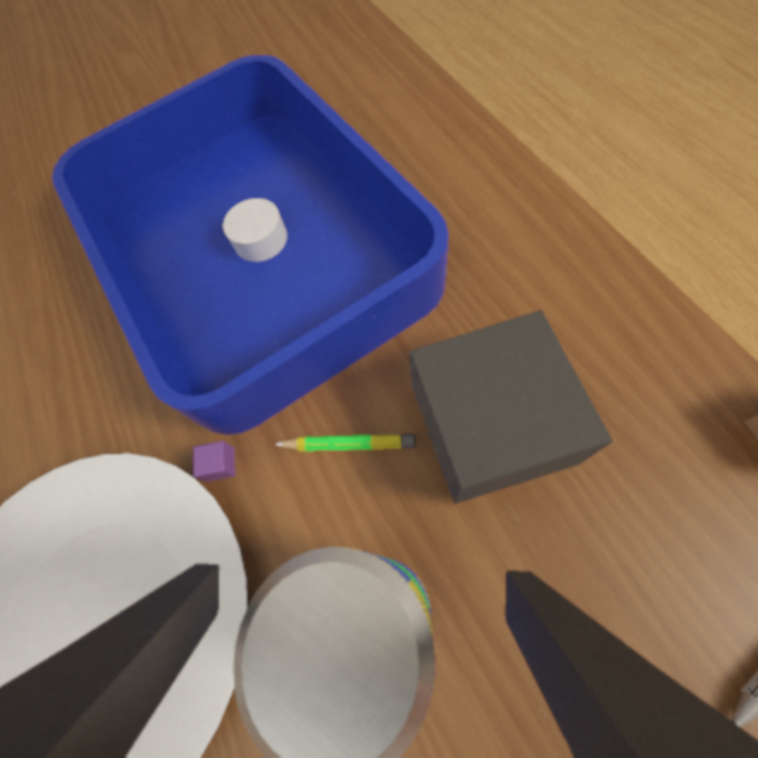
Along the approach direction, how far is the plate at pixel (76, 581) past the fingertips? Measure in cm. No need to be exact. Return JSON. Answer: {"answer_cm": 12}
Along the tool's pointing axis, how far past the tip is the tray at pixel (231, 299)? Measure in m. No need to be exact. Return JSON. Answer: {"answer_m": 0.19}
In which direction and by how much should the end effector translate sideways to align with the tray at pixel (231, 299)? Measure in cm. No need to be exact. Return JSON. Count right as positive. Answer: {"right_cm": -10}
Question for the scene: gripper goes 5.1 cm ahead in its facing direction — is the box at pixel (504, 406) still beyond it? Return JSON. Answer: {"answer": true}
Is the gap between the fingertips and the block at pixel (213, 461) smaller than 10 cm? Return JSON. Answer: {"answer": false}
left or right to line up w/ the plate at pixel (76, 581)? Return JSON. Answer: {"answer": "left"}
